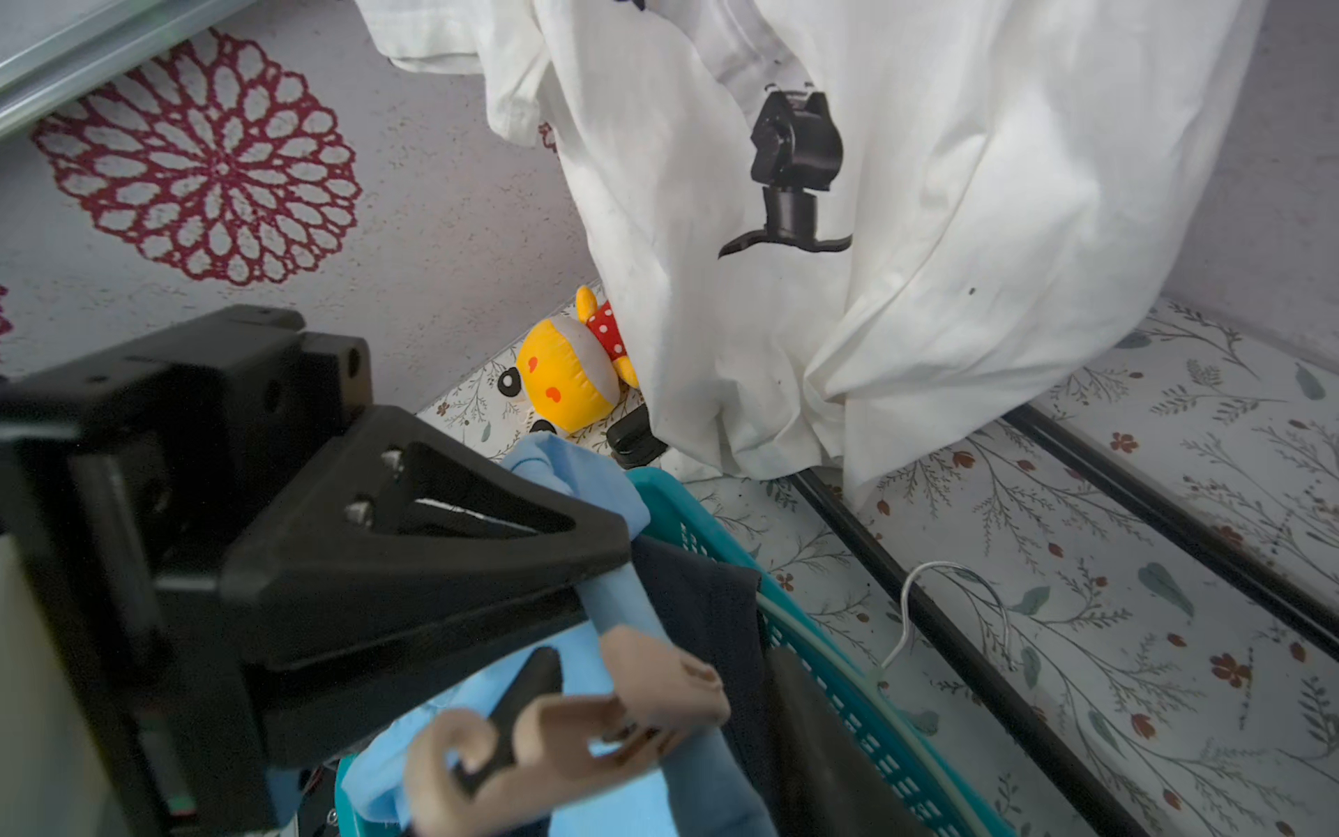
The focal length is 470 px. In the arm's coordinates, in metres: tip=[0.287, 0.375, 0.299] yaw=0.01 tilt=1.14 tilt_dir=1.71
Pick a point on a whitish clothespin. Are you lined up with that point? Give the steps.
Whitish clothespin: pixel (667, 702)
Where the gripper would land if lowered straight down: (667, 676)
Error right in the picture ≈ 0.002 m
Error up in the picture ≈ -0.005 m
Picture right, in the arm's axes = (cos(yaw), sin(yaw)) = (cos(0.01), sin(0.01)) = (1.000, 0.010)
Picture up, in the arm's axes = (-sin(yaw), cos(yaw)) = (-0.010, 1.000)
Move = error right · picture right + error up · picture up = 0.002 · (1.000, 0.010) + (-0.005) · (-0.010, 1.000) = (0.002, -0.005) m
Target = tip + move = (0.287, 0.375) + (0.002, -0.005) = (0.289, 0.370) m
Distance to move = √(0.002² + (-0.005)²) = 0.005 m
Lined up (within 0.02 m)? 0.005 < 0.02, so yes
